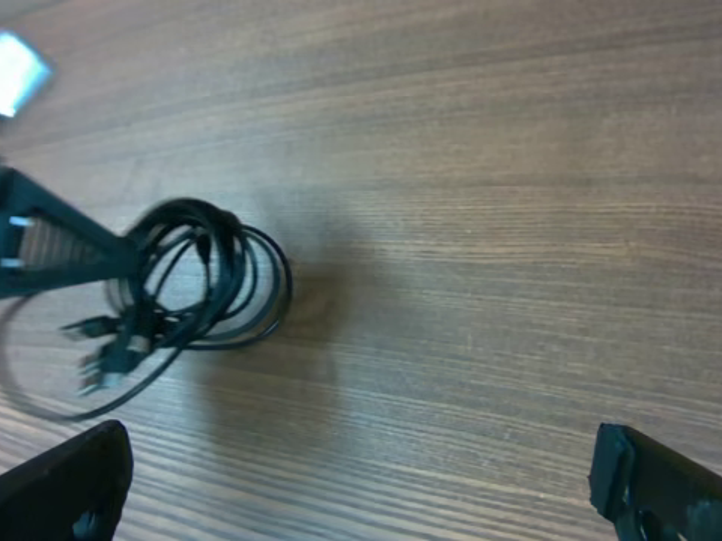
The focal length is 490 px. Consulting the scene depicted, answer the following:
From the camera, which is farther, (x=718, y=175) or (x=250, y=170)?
(x=250, y=170)

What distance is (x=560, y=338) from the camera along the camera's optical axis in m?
0.250

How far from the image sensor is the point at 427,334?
10.96 inches

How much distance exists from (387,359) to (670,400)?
0.141 metres

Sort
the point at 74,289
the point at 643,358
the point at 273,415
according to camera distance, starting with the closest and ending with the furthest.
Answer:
the point at 643,358
the point at 273,415
the point at 74,289

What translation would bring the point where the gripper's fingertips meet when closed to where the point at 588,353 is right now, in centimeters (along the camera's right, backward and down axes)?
(11.3, -14.7, 0.7)

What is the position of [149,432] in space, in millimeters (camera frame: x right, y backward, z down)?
(-141, -327, 108)

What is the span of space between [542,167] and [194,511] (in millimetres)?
293

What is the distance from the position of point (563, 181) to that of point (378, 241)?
0.117 meters

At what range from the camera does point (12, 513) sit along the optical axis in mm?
65

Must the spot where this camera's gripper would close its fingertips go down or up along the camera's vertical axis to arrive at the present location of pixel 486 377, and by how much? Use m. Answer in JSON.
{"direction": "down", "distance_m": 0.022}

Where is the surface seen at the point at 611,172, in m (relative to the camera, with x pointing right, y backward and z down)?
(0.143, -0.274, -0.056)

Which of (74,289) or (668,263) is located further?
(74,289)

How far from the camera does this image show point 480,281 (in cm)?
27.9

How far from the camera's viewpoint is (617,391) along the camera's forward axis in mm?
230

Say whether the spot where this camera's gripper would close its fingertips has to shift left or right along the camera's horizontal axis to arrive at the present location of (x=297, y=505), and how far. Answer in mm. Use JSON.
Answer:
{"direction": "left", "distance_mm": 37}

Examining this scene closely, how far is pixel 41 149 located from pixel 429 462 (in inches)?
20.76

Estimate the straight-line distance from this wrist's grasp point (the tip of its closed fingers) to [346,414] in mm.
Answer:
190

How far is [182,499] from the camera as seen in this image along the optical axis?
0.297 meters

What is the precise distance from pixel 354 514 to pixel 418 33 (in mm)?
341

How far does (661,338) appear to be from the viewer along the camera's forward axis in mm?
231

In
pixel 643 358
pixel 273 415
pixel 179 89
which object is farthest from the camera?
pixel 179 89

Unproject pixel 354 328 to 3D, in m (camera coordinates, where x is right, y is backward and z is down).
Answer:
(-0.004, -0.298, 0.035)

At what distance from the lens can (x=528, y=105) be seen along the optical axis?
1.029 feet

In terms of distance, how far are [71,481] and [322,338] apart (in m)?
0.228

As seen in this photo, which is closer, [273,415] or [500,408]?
[500,408]

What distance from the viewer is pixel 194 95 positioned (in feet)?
1.514
